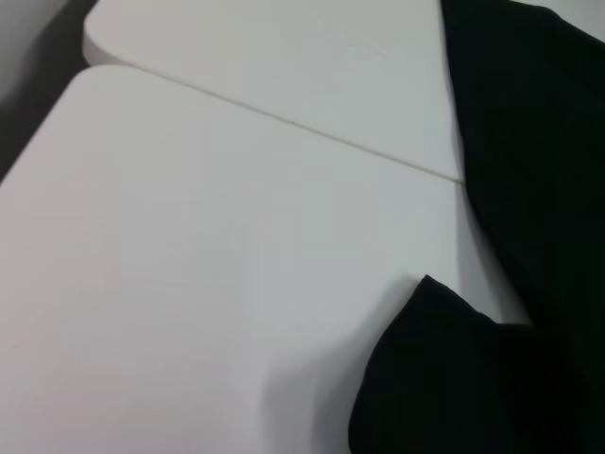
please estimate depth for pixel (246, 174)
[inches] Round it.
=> That's 12 inches.
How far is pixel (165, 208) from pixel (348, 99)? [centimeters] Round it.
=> About 17 centimeters, straight-line.
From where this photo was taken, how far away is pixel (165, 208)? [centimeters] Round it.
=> Its depth is about 28 centimeters.
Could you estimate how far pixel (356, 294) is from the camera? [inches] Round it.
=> It's roughly 11 inches from the lens.
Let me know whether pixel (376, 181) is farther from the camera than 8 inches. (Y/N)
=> Y
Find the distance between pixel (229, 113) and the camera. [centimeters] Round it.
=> The camera is 34 centimeters from pixel (229, 113).
